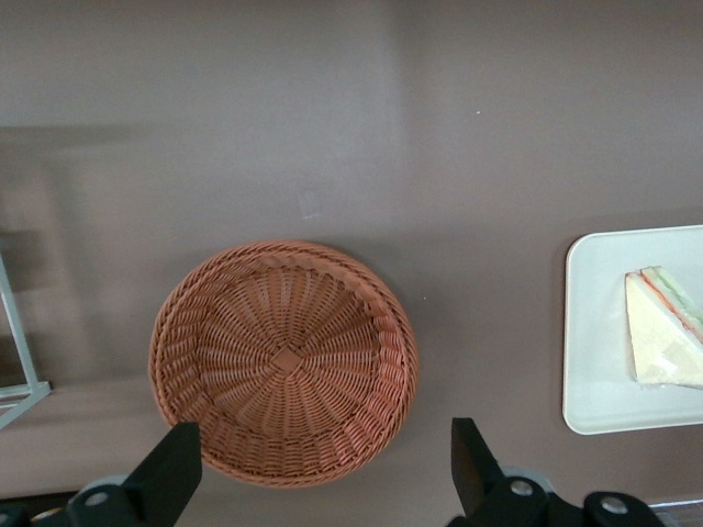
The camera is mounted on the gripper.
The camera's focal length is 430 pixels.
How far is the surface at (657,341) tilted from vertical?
9°.
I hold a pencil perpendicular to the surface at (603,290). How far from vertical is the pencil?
1°.
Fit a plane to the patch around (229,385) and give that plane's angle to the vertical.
89°.
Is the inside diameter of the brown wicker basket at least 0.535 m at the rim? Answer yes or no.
No.
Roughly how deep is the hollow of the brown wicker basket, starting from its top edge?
0.045 m.
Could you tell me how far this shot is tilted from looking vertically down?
10°.
